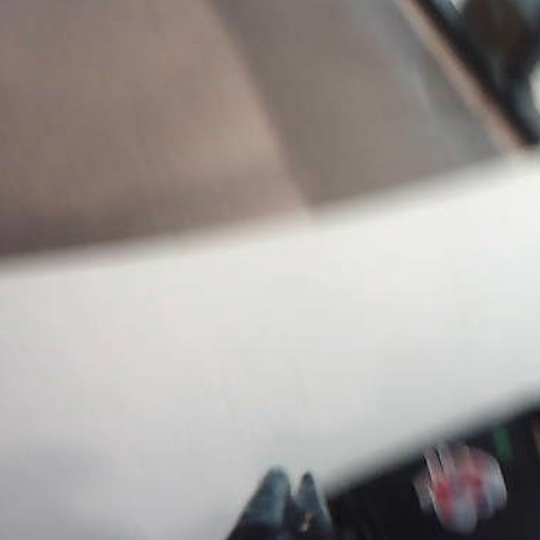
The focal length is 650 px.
How far ahead along the tool axis is the remote control seen at [513, 496] from the TCP?
1) 18.4 centimeters 2) 32.2 centimeters
1
Estimate how far the remote control seen at [513, 496] sits to the left or right of the gripper tips.
1) right by 9.6 centimeters 2) left by 9.6 centimeters
1
